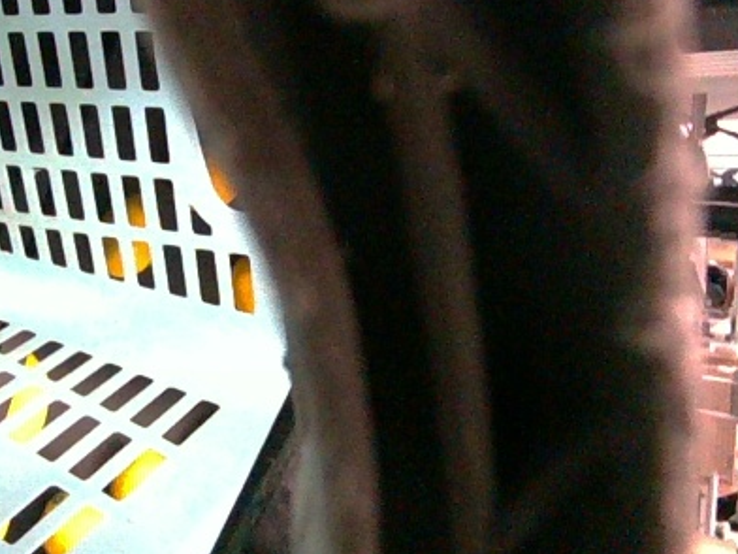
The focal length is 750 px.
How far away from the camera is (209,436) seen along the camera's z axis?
0.822ft

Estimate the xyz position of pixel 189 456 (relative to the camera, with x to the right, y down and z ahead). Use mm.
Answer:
(-59, 59, 245)

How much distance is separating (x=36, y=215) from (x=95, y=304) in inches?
1.84

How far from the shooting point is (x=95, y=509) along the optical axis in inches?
8.90

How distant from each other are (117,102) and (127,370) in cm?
10.0

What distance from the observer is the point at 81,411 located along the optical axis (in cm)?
25.4

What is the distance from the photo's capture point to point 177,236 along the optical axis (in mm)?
291

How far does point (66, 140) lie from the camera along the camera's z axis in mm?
284

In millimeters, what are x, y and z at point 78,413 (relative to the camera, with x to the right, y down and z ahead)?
(-101, 48, 254)

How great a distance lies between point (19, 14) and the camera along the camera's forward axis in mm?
262

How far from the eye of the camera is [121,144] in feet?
0.917

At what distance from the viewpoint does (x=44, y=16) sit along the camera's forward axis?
0.261 m

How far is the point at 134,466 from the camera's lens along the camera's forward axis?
0.785 feet

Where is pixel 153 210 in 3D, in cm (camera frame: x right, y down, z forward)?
(-8.6, -2.6, 29.1)

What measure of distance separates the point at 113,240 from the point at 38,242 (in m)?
0.038

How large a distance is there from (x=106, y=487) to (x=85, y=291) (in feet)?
0.323

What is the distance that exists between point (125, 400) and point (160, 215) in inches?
2.88
